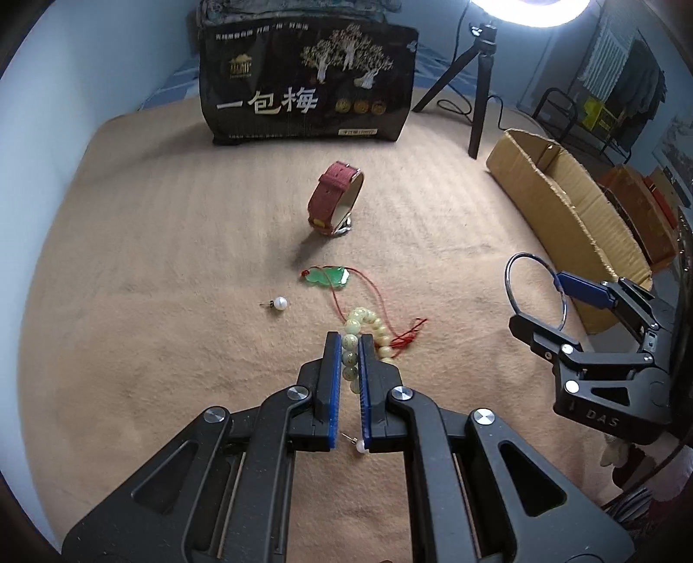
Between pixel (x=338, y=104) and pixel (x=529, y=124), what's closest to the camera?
Pixel (x=338, y=104).
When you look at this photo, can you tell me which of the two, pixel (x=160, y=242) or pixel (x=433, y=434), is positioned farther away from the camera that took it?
Pixel (x=160, y=242).
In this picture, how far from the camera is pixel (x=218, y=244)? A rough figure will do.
197 mm.
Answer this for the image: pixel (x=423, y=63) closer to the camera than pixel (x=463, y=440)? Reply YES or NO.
NO.
